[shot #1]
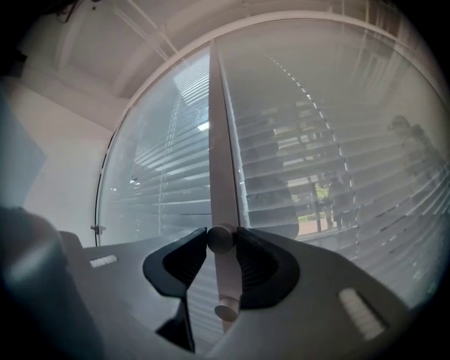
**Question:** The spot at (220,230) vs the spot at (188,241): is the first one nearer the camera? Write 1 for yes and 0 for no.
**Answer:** 0

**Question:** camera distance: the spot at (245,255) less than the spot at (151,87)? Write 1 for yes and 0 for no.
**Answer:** 1

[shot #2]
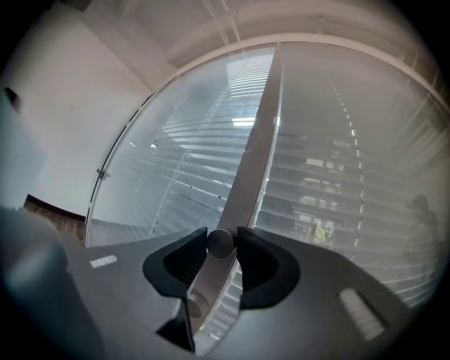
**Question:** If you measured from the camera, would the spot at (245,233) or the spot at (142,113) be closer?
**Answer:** spot at (245,233)

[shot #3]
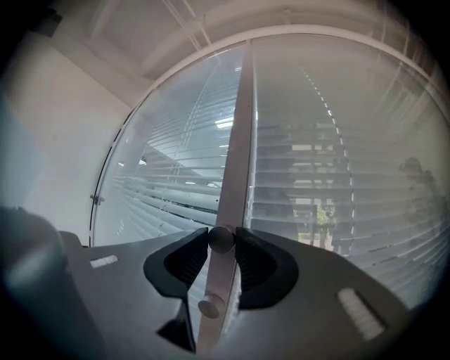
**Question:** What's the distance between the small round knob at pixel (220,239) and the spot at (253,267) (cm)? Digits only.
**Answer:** 4.6

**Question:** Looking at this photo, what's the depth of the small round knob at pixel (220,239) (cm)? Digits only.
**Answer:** 10.3

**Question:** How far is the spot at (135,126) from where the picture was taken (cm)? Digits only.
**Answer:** 59.1

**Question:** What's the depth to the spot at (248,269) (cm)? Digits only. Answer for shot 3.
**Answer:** 7.2

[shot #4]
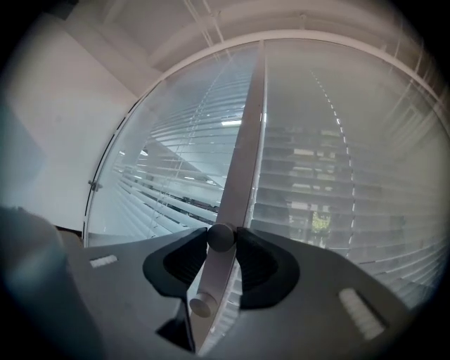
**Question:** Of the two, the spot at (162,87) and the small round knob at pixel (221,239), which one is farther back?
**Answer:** spot at (162,87)

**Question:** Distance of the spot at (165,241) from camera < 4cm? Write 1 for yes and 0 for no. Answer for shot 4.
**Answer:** 0

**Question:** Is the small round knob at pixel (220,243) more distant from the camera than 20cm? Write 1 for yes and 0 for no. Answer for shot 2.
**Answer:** 0

